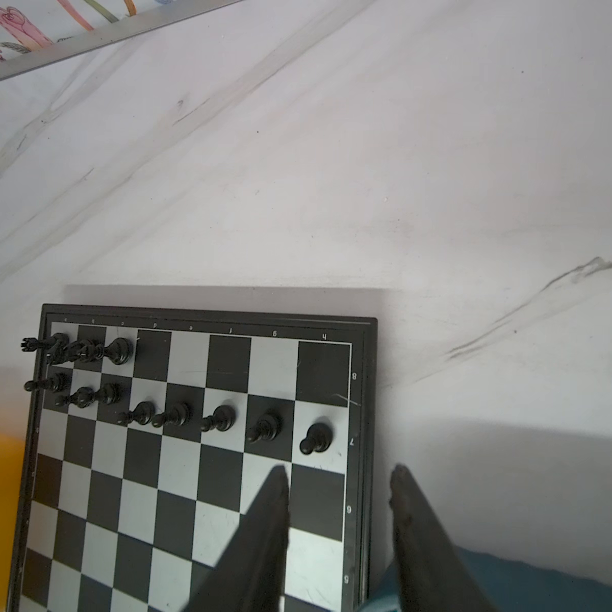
remaining gripper advance to the board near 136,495 (cm): 10.3
remaining gripper advance to the black pawn near 316,442 (cm): 7.4
lateral move to align with the black pawn near 316,442 (cm; count right as positive): -0.9
shift to point the jaws at the board (cm; count right and up as positive): -14.6, -15.5
